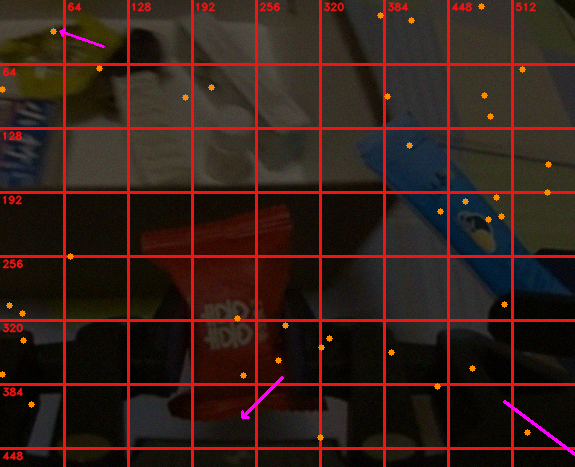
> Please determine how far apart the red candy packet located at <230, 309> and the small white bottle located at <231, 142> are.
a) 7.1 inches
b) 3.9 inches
a
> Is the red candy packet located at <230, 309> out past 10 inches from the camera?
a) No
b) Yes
a
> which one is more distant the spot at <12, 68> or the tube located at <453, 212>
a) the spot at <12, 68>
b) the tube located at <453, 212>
a
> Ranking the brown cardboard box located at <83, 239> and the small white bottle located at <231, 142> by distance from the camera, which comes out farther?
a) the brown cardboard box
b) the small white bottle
b
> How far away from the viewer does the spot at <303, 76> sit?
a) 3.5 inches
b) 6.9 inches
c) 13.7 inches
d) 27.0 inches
c
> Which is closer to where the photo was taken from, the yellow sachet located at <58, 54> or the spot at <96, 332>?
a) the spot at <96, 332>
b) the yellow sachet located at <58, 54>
a
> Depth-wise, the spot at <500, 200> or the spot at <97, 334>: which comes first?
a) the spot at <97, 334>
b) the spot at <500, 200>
a
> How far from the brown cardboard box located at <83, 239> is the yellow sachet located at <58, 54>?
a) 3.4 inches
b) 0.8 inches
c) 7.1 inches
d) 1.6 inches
c
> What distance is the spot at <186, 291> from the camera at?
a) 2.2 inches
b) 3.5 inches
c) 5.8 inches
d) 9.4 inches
c
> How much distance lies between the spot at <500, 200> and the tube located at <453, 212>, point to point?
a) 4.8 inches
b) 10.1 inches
b
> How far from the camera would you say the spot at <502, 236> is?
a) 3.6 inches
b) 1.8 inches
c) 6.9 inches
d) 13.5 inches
c
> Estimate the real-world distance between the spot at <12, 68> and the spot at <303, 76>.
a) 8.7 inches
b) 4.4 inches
a
